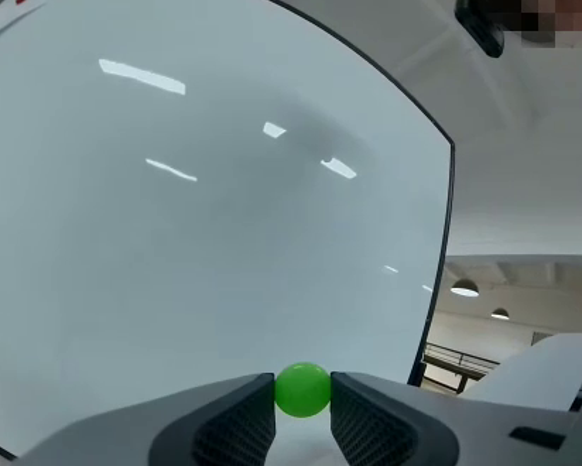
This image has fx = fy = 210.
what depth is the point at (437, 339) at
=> 470 centimetres
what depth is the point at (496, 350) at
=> 332 centimetres
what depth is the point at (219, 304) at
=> 22 centimetres
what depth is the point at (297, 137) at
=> 29 centimetres
